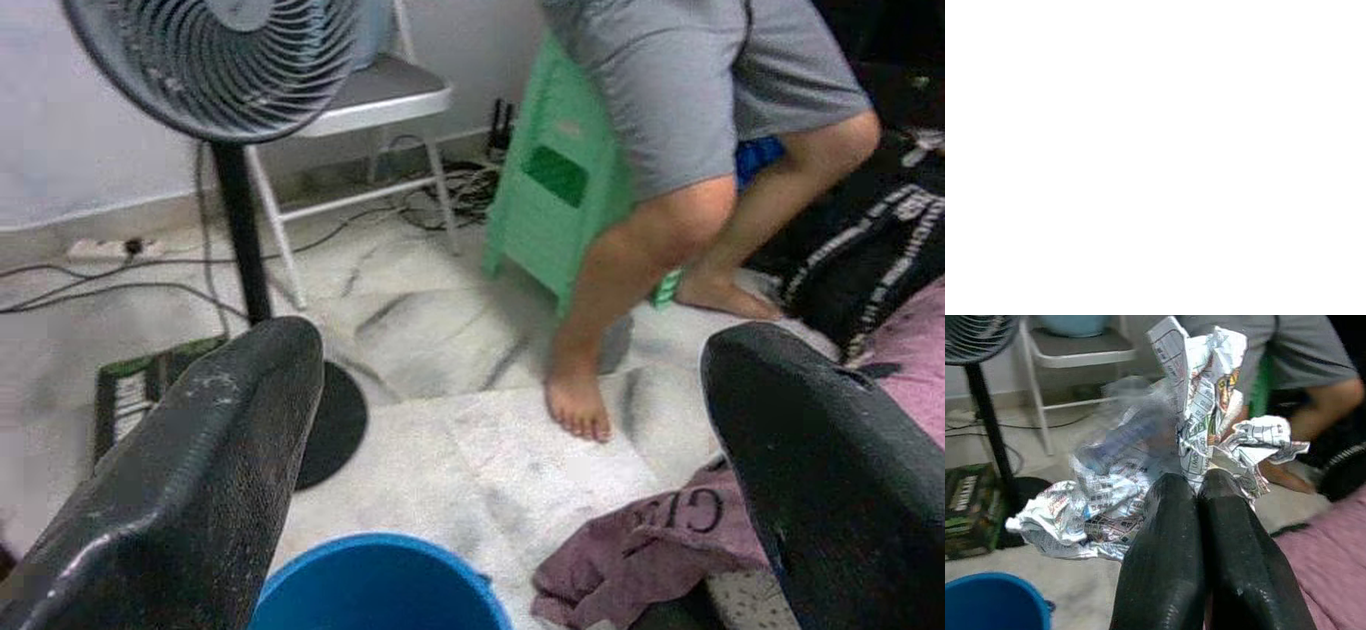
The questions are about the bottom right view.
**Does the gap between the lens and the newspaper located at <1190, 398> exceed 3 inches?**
yes

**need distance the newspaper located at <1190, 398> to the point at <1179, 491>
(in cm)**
The distance separating the newspaper located at <1190, 398> and the point at <1179, 491> is roughly 3 centimetres.

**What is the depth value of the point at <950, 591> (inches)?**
From the viewpoint of this photo, the point at <950, 591> is 24 inches away.

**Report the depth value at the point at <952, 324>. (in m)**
From the viewpoint of this photo, the point at <952, 324> is 0.56 metres away.

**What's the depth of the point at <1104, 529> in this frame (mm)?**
The point at <1104, 529> has a depth from the camera of 119 millimetres.

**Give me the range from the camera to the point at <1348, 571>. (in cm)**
Along the camera's viewing axis, the point at <1348, 571> is 44 centimetres out.

